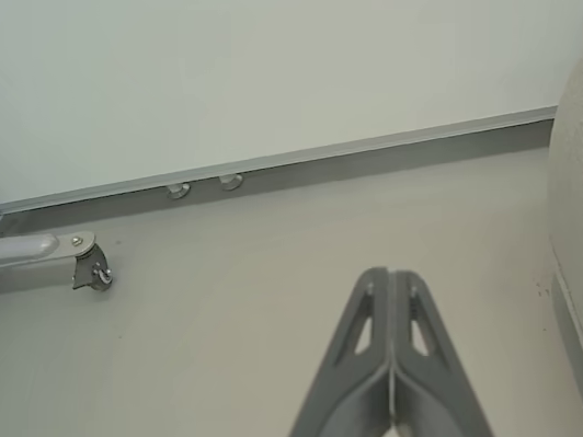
Pixel column 103, row 266 is at a depth of 0.875 m.
Of pixel column 115, row 307 and pixel column 484, row 249, the one farther from the camera is pixel column 115, row 307.
From the camera's viewpoint, the closer of pixel column 311, row 194 and pixel column 195, row 50 is pixel column 195, row 50.
A string stretched from pixel column 115, row 307 to pixel column 195, row 50 would measure 0.387 m.
The z-distance from the camera to pixel column 551, row 291 is 0.595 m.
The distance of pixel column 80, row 391 from pixel column 103, row 266 is about 0.208 m.
In this image, the depth of pixel column 80, row 391 is roughly 0.735 m.
The distance of pixel column 311, row 194 from pixel column 551, row 291 is about 0.425 m.
